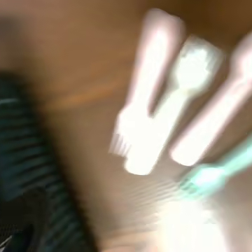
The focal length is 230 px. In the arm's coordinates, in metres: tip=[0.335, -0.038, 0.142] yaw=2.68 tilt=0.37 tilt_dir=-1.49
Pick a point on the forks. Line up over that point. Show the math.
Forks: pixel (204, 180)
Where the gripper would land: (184, 142)
Offset right in the image: about 0.023 m
Offset up in the image: about -0.041 m
Image right, in the arm's axes = (cos(yaw), sin(yaw)) = (cos(2.68), sin(2.68)) = (-0.895, 0.445)
Image up, in the arm's axes = (-sin(yaw), cos(yaw)) = (-0.445, -0.895)
Move = offset right * image right + offset up * image up = 0.023 * (-0.895, 0.445) + (-0.041) * (-0.445, -0.895) = (-0.002, 0.047) m
New position = tip + move = (0.335, -0.038) + (-0.002, 0.047) = (0.333, 0.009) m
Length of the move = sqrt((-0.002)^2 + 0.047^2) = 0.047 m
Lined up to begin with (within 0.02 m)? 0.047 >= 0.02, so no
